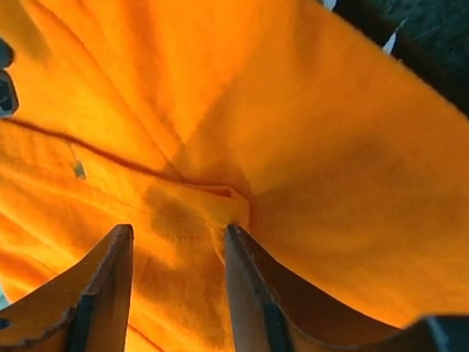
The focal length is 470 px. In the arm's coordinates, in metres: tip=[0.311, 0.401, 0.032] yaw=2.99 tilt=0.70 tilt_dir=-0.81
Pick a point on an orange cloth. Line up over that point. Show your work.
Orange cloth: pixel (180, 72)
Going straight down, the gripper lands at: (186, 225)
Gap right in the picture ≈ -0.002 m
Gap up in the picture ≈ 0.049 m
Picture right, in the arm's axes = (cos(yaw), sin(yaw)) = (cos(2.99), sin(2.99)) = (-0.989, 0.151)
Picture up, in the arm's axes = (-sin(yaw), cos(yaw)) = (-0.151, -0.989)
Move = gap right * picture right + gap up * picture up = -0.002 * (-0.989, 0.151) + 0.049 * (-0.151, -0.989) = (-0.005, -0.049) m
Target = tip + move = (0.311, 0.401) + (-0.005, -0.049) = (0.306, 0.352) m
Distance to move = sqrt((-0.005)^2 + (-0.049)^2) = 0.049 m
Lined up before moving (within 0.02 m)? 0.049 >= 0.02, so no
